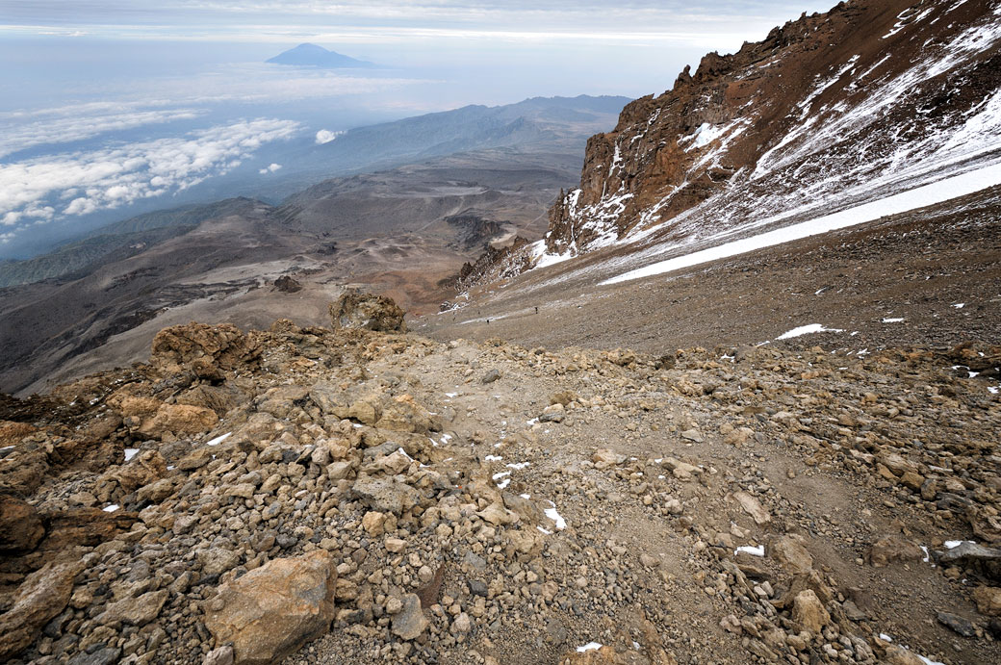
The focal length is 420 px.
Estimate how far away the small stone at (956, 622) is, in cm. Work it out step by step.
Edges: (936, 613), (975, 635)
True size ~ 41.0 cm
Apparent size = sqrt((975 - 936)**2 + (635 - 613)**2) = 45 px
Distance from the camera = focal length * true size / apparent size = 420 * 41.0 / 45 = 382.7 cm
